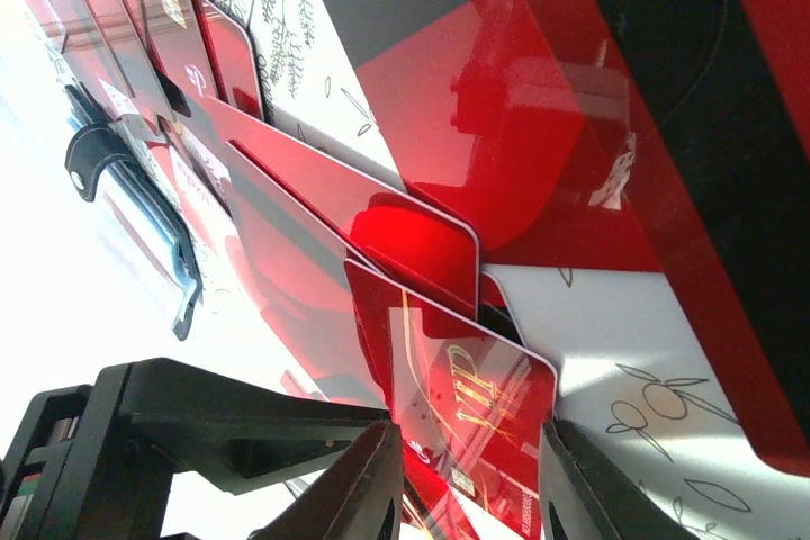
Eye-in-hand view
Q: Could you tell me the side and height adjustment to line the gripper up with the red vip card located at (x=471, y=387) (cm)? Just the number. Positive means right and up.
A: -0.1, +1.1
